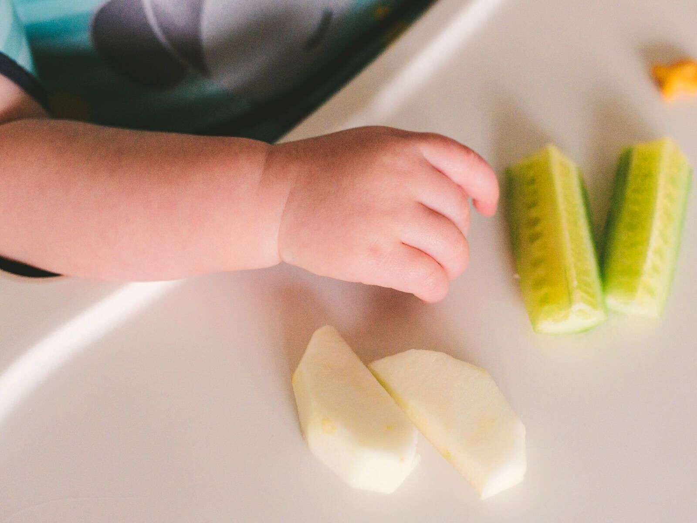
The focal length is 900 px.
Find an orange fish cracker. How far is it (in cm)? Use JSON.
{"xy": [681, 78], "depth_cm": 34.1}
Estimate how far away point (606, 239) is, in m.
0.318
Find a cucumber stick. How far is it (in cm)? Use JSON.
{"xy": [553, 245], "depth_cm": 30.4}
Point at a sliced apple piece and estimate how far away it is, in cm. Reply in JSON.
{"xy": [351, 417], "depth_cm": 27.0}
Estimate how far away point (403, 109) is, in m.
0.338
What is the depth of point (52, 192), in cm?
28.3
